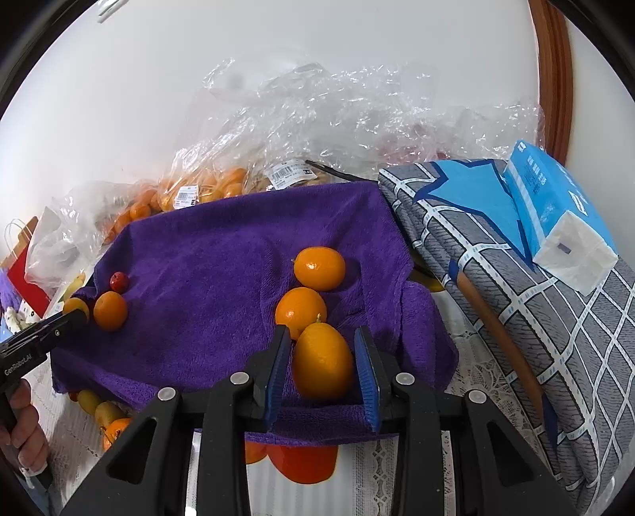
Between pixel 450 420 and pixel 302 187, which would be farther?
pixel 302 187

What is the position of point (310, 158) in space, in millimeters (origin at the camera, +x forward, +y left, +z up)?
(279, 15, 138)

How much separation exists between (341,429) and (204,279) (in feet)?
0.573

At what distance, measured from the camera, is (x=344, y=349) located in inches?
4.48

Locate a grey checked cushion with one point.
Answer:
(535, 318)

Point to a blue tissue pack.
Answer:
(555, 222)

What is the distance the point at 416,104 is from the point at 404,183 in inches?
8.16

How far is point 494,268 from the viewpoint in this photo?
0.117 m

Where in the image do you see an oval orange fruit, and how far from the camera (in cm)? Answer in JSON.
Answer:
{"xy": [322, 361], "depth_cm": 10.8}

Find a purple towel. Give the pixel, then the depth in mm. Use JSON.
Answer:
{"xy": [219, 257], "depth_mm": 225}

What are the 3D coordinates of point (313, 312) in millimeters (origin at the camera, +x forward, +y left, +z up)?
(138, 5, -24)

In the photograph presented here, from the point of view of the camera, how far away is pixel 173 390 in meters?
0.065

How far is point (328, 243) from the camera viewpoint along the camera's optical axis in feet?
0.665

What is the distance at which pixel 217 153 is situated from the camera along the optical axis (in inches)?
12.46

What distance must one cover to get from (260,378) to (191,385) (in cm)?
9.3

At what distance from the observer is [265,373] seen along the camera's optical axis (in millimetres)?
82

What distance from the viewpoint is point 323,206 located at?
9.03 inches

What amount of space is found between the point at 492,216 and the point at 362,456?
20.1cm

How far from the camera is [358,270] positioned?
0.605ft

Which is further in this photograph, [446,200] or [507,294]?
[446,200]

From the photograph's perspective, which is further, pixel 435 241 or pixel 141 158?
pixel 141 158
